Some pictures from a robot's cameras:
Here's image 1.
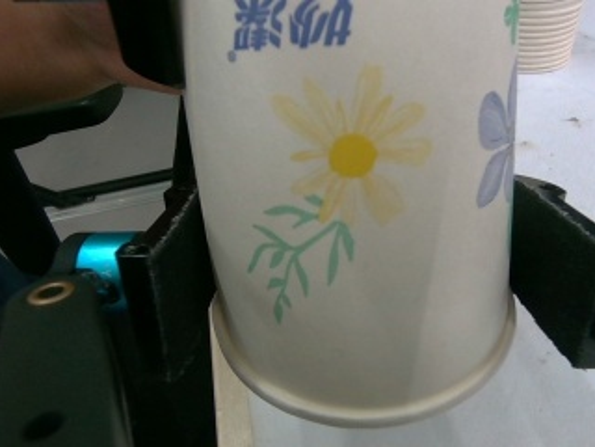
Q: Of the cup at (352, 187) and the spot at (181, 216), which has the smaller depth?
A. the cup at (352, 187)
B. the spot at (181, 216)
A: A
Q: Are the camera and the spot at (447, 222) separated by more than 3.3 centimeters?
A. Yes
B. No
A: A
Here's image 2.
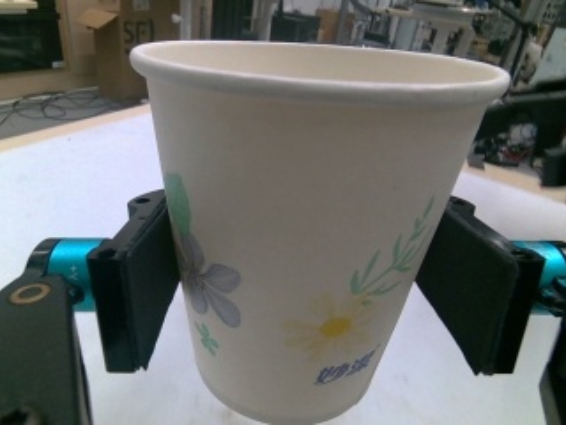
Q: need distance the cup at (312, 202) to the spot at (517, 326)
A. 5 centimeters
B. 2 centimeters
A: A
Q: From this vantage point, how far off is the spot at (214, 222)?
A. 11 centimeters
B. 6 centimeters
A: B
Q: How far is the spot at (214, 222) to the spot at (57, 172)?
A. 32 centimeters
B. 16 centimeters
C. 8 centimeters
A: A
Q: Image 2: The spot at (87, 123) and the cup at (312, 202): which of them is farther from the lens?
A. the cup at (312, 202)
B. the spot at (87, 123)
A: B
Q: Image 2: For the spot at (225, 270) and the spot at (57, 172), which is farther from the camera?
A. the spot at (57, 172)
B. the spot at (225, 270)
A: A
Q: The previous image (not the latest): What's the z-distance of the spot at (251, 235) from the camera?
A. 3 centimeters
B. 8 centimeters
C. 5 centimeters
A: B
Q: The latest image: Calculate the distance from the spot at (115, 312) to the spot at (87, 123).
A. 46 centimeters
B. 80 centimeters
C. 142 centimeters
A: A
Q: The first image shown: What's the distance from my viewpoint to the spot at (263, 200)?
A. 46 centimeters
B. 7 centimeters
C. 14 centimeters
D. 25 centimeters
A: B
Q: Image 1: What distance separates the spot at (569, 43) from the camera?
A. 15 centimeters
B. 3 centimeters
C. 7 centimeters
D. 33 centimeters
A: D
